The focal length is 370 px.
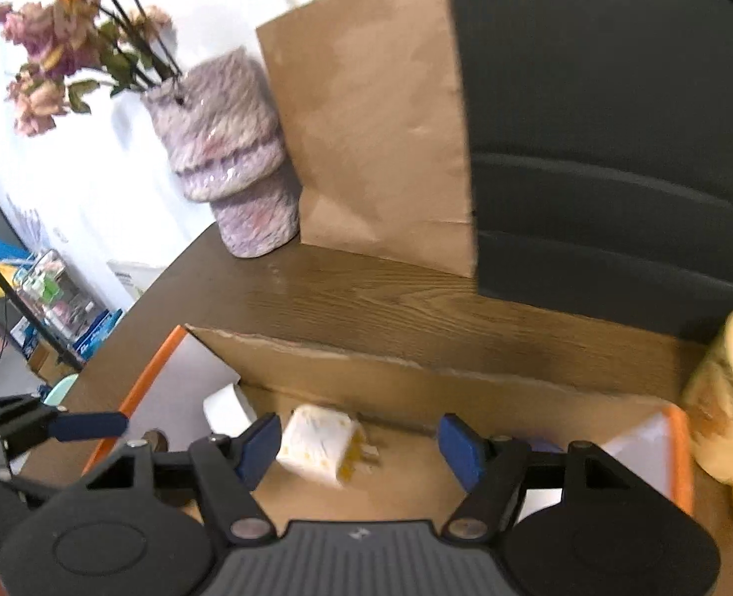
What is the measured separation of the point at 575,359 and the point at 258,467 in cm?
24.0

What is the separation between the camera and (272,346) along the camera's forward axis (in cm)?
23.5

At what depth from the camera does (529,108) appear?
0.636ft

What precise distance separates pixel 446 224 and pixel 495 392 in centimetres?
17.4

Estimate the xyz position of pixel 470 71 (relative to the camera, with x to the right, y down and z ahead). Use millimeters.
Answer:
(65, -145, 196)

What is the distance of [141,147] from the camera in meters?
0.55

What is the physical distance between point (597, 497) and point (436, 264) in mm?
292

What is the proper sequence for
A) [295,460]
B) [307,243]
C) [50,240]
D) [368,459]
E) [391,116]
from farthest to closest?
[50,240] → [307,243] → [391,116] → [368,459] → [295,460]

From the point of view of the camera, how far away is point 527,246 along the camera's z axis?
10.32 inches

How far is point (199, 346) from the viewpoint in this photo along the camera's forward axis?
0.871 feet

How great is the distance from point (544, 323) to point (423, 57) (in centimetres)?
23.0

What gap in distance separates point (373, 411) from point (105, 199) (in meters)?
0.89

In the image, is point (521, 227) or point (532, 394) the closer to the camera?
point (532, 394)

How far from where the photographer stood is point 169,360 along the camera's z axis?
0.24 m

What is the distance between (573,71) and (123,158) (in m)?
0.76

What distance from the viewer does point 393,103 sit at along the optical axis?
271mm

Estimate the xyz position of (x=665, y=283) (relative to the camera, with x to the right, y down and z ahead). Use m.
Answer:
(0.224, -0.018, 0.211)

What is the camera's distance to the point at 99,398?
0.33 meters

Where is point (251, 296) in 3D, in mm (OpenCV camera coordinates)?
(-124, -3, 388)

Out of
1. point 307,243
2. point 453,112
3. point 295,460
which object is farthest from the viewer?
point 307,243

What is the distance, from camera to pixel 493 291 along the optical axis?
305 millimetres

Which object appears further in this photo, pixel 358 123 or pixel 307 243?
pixel 307 243

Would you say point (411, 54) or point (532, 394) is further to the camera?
point (411, 54)
